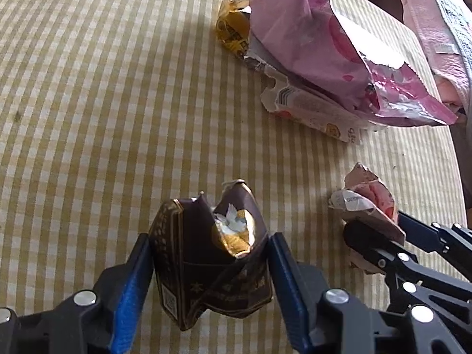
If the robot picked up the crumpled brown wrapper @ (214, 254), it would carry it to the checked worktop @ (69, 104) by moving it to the left in the frame.
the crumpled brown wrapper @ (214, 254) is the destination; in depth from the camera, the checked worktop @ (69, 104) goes closer
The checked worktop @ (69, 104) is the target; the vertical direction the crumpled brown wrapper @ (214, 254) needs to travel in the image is up.
